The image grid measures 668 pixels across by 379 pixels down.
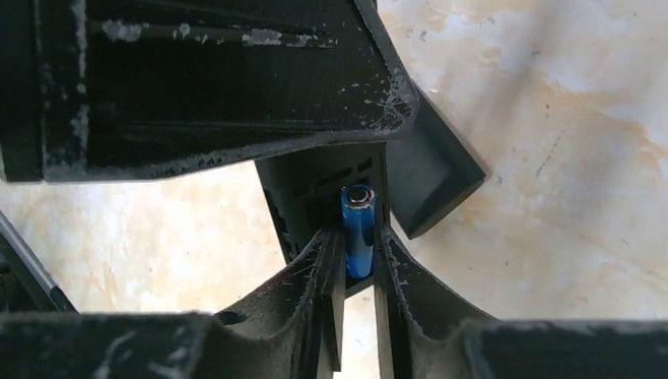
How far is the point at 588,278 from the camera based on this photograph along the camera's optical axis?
0.462 feet

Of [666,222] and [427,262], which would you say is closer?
[666,222]

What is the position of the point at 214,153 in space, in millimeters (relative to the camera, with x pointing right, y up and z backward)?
(-22, 7, -82)

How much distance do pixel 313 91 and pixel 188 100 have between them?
2.6cm

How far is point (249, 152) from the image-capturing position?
8.7cm

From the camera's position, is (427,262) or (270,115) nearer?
(270,115)

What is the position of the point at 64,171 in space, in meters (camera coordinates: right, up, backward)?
(-0.038, 0.003, -0.065)

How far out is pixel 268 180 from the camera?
11.8cm

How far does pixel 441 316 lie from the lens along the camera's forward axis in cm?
7.3

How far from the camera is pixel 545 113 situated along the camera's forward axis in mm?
148

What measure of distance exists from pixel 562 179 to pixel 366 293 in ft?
0.308

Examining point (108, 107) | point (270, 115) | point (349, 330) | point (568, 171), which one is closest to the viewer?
point (108, 107)

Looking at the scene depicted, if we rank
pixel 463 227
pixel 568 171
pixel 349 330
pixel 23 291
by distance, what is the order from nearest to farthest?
pixel 568 171 → pixel 463 227 → pixel 349 330 → pixel 23 291

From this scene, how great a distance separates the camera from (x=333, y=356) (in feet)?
0.376

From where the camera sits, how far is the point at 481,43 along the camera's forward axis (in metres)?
0.162

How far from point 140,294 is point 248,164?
12.9 centimetres

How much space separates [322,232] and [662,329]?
0.338 feet

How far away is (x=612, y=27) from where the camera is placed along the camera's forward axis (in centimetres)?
13.5

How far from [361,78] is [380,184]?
0.157 feet

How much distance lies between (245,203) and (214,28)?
17.4cm

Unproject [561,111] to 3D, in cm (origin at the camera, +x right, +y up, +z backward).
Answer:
(7.9, 2.7, -14.5)

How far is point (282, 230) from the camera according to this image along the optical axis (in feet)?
0.442

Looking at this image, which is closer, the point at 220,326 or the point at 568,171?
the point at 220,326
